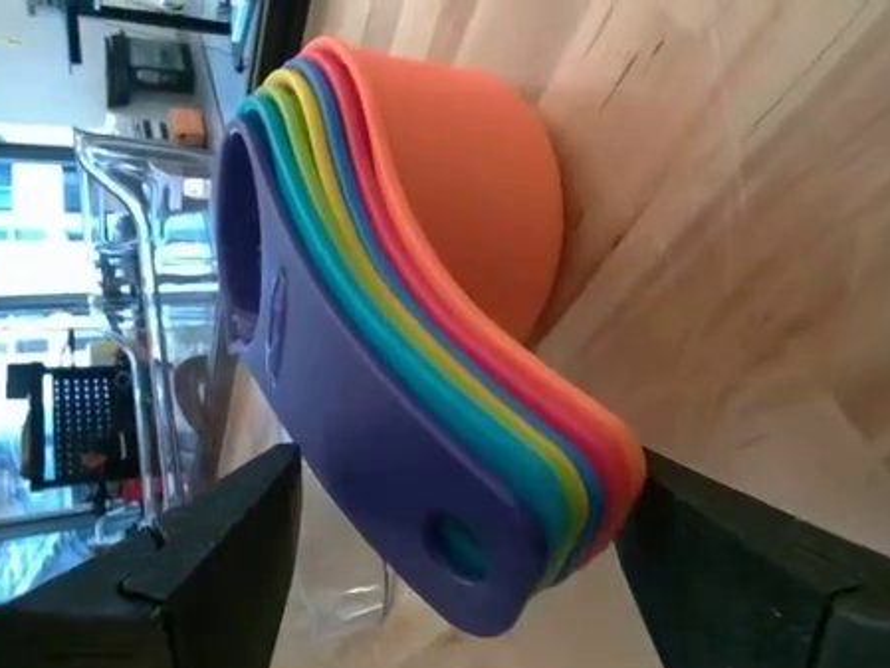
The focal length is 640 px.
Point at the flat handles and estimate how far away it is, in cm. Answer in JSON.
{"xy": [486, 518], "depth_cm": 8.0}
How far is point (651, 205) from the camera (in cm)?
11.7
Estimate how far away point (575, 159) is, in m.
0.133
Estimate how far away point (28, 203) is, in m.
3.657
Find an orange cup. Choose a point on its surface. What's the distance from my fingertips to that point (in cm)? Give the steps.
Where the fingertips would meet: pixel (461, 468), depth: about 10.9 cm
Orange cup: pixel (468, 179), depth: about 12.2 cm
Ahead = object depth - fingertip depth = 12.2 - 10.9 = 1.3 cm
Right of the fingertips: about 0.3 cm
Down from the fingertips: about -5.3 cm
Total distance = sqrt(ahead^2 + right^2 + down^2) = sqrt(1.3^2 + 0.3^2 + (-5.3)^2) = 5.5 cm
